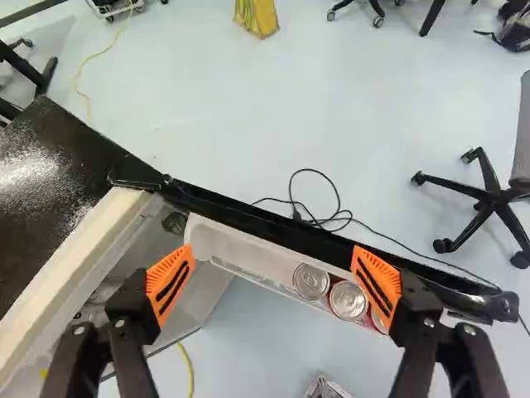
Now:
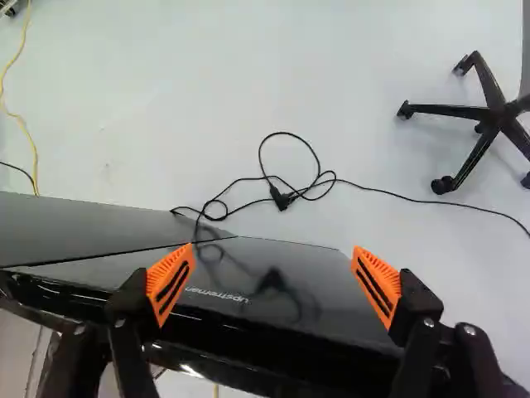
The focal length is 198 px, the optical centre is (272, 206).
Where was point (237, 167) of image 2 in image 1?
[268, 187]
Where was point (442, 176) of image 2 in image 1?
[443, 238]
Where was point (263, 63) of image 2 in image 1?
[310, 115]
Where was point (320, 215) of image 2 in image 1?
hidden
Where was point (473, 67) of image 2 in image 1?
[477, 159]
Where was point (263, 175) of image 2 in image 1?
[290, 200]
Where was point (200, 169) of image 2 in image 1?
[236, 181]
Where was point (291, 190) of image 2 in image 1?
[312, 218]
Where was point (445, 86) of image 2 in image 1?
[452, 167]
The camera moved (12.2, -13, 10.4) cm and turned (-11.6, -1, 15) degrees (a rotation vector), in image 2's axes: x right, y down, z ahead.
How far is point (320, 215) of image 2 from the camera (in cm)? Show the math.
Same point in image 1: hidden, so can't triangulate
Estimated depth ~ 93.1 cm
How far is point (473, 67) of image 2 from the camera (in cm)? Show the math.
Same point in image 1: (477, 159)
Lens distortion: too large to triangulate
Estimated depth ~ 87.8 cm
